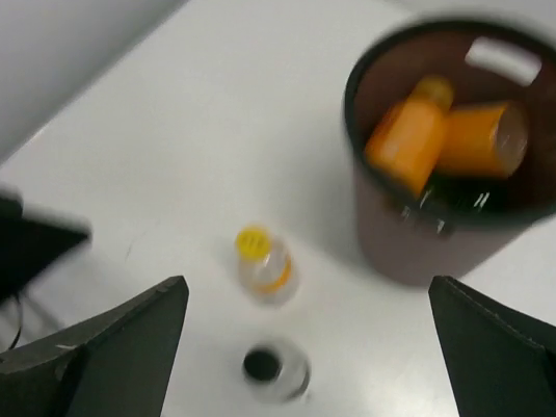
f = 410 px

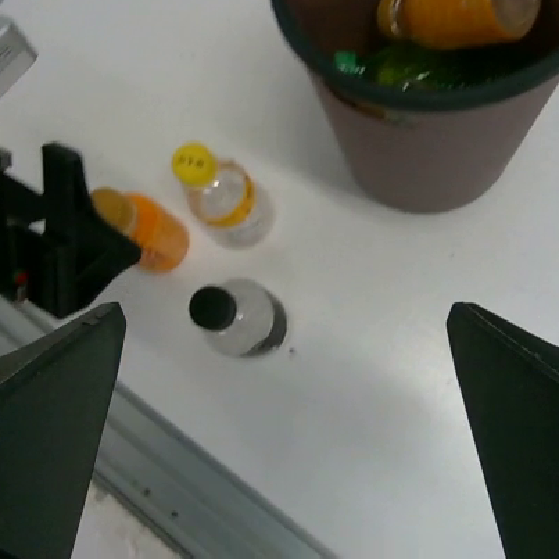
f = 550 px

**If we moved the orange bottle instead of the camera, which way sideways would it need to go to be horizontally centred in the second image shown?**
right

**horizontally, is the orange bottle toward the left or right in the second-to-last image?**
right

